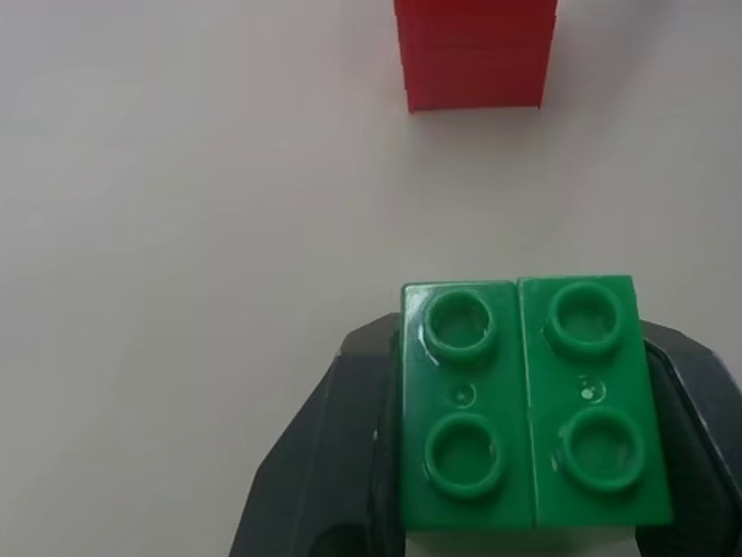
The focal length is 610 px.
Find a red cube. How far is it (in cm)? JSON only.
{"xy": [475, 11], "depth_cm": 12.1}
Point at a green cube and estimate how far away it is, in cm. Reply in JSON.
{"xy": [530, 399], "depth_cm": 7.6}
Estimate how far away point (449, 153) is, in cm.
13.9
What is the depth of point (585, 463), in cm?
7.3
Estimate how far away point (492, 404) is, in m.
0.076
